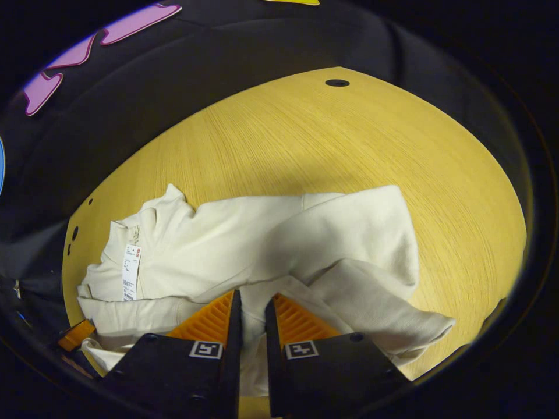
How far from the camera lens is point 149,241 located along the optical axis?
0.206 meters

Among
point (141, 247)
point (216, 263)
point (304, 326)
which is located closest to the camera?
point (304, 326)

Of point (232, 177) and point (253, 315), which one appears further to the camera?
point (232, 177)

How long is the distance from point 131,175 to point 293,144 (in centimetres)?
36.8

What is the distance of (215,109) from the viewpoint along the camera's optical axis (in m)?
0.357

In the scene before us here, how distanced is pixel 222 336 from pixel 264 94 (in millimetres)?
451

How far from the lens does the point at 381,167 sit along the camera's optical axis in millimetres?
195

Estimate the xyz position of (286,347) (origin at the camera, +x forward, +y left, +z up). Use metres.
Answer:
(0.062, -0.007, -0.069)

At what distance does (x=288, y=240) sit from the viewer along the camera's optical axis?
16.1 centimetres

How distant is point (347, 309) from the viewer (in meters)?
0.115

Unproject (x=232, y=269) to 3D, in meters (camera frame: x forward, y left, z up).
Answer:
(0.168, 0.044, -0.066)

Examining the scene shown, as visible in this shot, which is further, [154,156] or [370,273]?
[154,156]

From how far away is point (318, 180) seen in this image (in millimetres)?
207

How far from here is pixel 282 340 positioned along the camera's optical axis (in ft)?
0.239

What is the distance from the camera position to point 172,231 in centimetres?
20.0

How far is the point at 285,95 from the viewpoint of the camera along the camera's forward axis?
0.319 meters

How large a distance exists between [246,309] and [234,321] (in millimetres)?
25

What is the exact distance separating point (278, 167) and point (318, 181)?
57 mm

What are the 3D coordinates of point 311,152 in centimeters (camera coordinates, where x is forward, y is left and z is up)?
(22.9, -4.4, 8.3)

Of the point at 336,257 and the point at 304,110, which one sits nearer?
the point at 336,257

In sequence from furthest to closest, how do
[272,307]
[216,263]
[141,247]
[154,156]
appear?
[154,156]
[141,247]
[216,263]
[272,307]

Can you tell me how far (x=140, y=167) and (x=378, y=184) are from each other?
0.451m

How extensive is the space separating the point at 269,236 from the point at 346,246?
0.228ft
